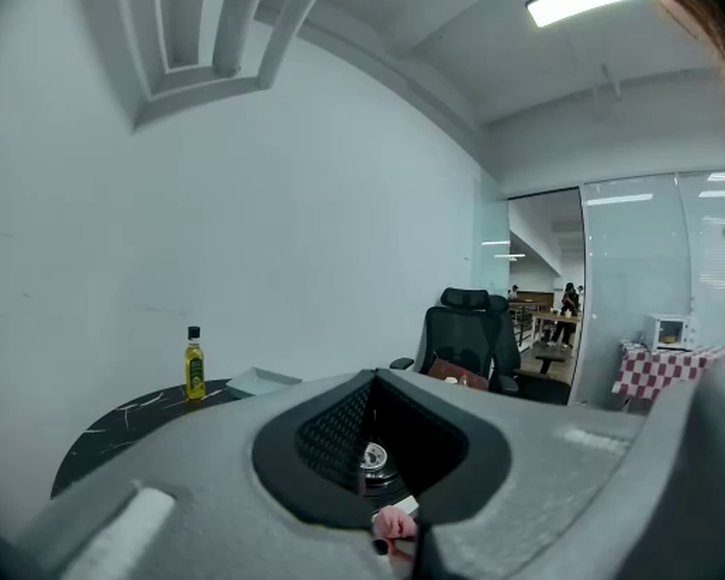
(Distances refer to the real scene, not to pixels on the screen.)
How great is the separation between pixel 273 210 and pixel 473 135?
279.8 centimetres

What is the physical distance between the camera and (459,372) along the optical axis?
1.184 m

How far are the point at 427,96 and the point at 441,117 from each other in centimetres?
28.0

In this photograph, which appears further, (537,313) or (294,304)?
(537,313)

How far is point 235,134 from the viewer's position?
74.6 cm

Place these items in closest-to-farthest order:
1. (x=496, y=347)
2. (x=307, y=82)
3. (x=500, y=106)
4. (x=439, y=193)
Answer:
(x=307, y=82)
(x=496, y=347)
(x=439, y=193)
(x=500, y=106)

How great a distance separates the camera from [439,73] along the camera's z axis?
1.682 metres

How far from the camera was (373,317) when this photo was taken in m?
1.261

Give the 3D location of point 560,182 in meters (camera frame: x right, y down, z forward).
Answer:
(2.367, -1.233, 1.726)

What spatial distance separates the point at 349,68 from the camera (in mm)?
993

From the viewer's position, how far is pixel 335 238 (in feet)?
3.541

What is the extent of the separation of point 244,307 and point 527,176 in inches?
128.32

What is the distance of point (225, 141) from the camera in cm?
73.1

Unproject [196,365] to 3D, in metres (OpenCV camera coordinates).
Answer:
(-0.465, 0.220, 0.511)

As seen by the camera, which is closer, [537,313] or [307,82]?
[307,82]

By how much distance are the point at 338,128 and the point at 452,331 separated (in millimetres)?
1505

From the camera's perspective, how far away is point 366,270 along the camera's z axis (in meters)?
1.204

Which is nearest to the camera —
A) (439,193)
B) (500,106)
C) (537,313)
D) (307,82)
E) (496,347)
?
(307,82)

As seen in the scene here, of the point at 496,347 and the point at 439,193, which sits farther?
the point at 439,193

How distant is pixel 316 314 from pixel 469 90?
3.197 meters

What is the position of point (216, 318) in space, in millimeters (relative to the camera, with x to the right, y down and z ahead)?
(-616, 132, 813)

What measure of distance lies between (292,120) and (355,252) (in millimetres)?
789

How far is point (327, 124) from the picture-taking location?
97.3 cm
